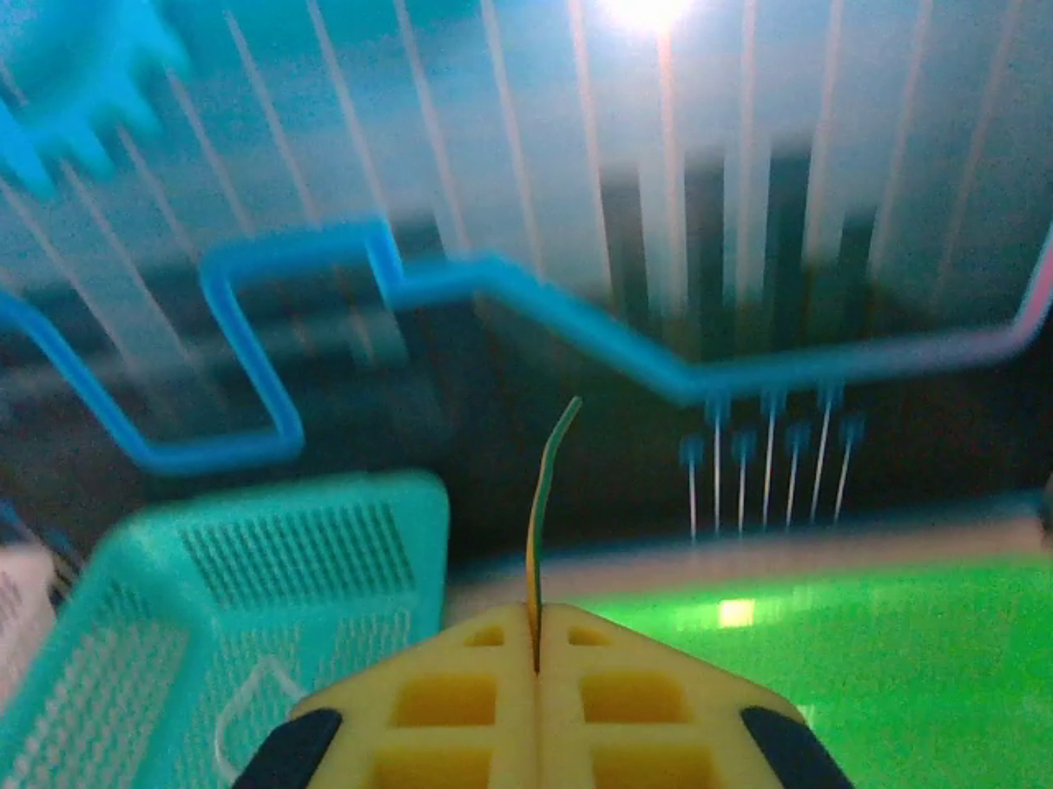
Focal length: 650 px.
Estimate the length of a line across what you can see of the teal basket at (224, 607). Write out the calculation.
Physical size ≈ 25.8 cm
Edges: (33, 667), (440, 608)
Apparent size = sqrt((440 - 33)^2 + (667 - 608)^2) = 411 px
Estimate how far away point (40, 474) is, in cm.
46.3
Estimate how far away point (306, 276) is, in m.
0.363
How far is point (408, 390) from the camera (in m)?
0.418
